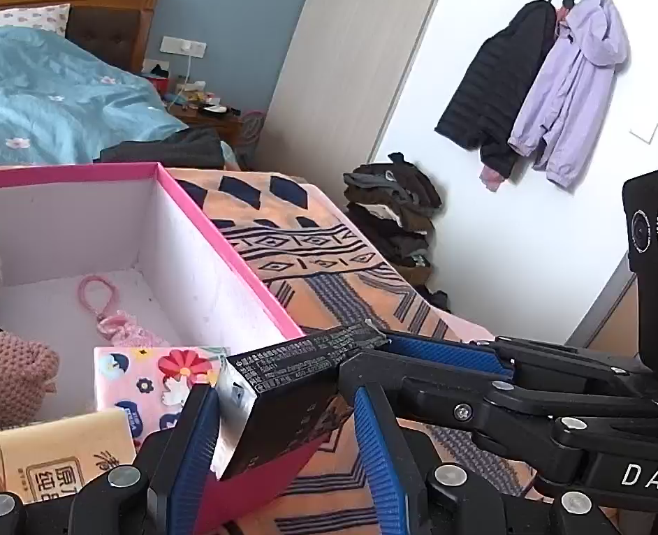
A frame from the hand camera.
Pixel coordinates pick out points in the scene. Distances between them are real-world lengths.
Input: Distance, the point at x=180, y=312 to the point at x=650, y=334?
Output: 301 millimetres
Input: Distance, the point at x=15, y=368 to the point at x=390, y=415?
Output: 187 millimetres
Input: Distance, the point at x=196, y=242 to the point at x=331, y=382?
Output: 187 millimetres
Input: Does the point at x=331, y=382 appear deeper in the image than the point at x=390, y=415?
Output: Yes
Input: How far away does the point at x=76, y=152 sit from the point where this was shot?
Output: 789 millimetres
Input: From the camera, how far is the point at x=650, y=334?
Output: 147 millimetres
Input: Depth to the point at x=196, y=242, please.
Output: 283 millimetres
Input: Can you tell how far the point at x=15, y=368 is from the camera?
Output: 171 millimetres
